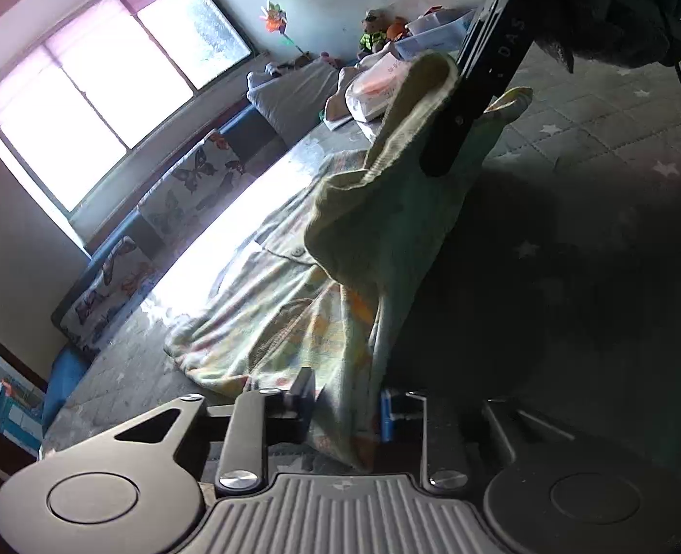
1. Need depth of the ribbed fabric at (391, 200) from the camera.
Somewhere near 17.9 cm.
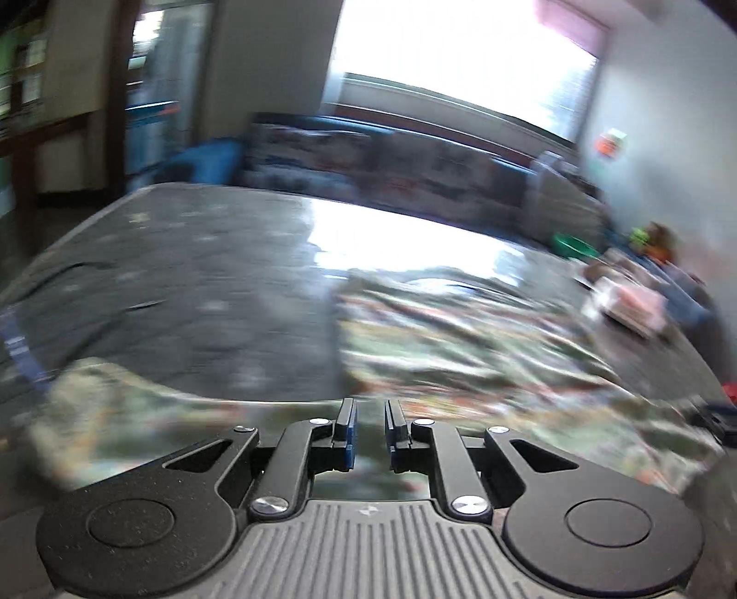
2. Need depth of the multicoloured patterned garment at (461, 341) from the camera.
Somewhere near 35.1 cm.
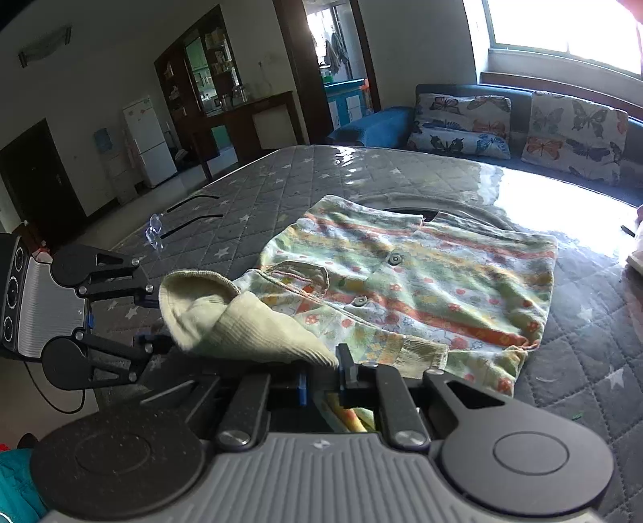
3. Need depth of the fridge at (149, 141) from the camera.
Somewhere near 348.2 cm.
